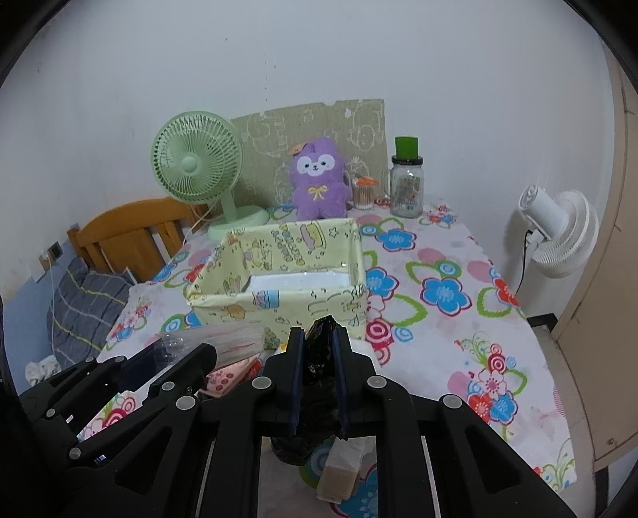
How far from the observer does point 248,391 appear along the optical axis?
7.3 cm

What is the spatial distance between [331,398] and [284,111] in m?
0.662

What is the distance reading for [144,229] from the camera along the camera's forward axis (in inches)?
30.23

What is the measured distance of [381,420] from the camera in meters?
0.065

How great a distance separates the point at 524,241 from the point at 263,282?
28.14 inches

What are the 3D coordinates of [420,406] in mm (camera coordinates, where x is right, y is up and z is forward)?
(35, -45, 69)

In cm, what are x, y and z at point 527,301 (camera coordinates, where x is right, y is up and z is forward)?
(102.5, -13.7, 86.3)

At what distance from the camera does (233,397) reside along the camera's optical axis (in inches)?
2.75

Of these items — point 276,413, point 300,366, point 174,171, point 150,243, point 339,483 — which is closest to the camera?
point 276,413

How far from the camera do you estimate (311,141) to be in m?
0.595

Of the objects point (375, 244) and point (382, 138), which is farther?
point (382, 138)

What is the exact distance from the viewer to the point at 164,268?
20.38 inches

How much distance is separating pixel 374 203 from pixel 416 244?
0.757 ft

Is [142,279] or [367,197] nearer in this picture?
[367,197]

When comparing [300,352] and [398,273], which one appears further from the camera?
[398,273]

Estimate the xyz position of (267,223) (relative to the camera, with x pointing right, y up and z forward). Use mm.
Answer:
(-129, 129, 622)

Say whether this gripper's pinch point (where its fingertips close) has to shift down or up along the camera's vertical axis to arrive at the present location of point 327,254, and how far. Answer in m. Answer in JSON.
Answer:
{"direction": "up", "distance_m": 0.065}

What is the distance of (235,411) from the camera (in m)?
0.063

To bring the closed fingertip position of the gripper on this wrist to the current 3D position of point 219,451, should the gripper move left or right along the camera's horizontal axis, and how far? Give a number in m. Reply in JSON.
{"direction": "left", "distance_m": 0.026}

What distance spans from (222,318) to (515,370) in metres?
0.360

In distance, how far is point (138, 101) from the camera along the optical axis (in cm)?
49.4

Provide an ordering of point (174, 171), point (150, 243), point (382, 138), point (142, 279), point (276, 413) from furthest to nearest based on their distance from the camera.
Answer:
point (142, 279) > point (150, 243) > point (382, 138) > point (174, 171) > point (276, 413)

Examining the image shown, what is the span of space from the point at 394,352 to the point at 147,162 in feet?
2.944

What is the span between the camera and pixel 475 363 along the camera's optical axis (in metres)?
0.234

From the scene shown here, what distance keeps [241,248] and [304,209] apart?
0.762 ft

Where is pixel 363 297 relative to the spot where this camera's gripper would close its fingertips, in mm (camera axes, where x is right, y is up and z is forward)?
(43, 12, 105)

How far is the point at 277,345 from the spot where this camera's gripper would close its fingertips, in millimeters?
174
